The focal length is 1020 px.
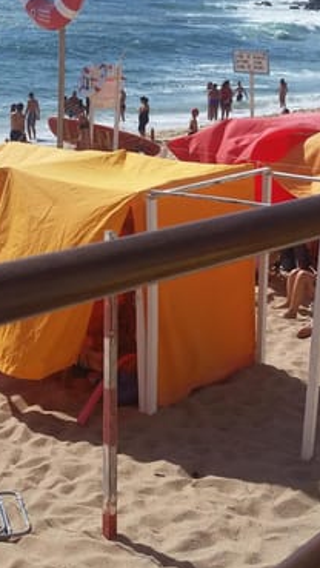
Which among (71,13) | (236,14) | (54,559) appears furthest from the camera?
(236,14)

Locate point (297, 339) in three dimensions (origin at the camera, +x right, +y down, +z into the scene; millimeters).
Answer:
(1123, 446, 8373)

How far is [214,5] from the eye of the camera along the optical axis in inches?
3023

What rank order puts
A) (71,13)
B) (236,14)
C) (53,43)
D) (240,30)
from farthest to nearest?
1. (236,14)
2. (240,30)
3. (53,43)
4. (71,13)

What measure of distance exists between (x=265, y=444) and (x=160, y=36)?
47.6 m

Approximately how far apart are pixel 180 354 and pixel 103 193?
122cm

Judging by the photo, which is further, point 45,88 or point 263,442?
point 45,88

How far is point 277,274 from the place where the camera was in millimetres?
10129

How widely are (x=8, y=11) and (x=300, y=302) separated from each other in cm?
5942

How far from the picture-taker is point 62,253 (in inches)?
28.7

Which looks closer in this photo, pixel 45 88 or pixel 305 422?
pixel 305 422

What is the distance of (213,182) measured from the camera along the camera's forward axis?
6747 mm

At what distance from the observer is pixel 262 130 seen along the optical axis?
1060 centimetres

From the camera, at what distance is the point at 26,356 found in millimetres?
6933

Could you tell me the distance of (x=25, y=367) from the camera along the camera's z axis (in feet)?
22.8

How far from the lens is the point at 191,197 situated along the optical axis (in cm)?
654

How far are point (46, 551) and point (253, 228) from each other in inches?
170

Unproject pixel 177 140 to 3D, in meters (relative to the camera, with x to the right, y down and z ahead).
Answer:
(0.20, -1.63, 11.55)

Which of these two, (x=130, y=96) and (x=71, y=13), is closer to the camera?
(x=71, y=13)

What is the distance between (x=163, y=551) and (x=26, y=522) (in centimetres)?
72

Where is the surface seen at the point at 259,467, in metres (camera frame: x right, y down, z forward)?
(0.56, 1.02, 5.86)

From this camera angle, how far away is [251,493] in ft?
18.2

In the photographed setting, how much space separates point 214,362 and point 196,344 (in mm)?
253
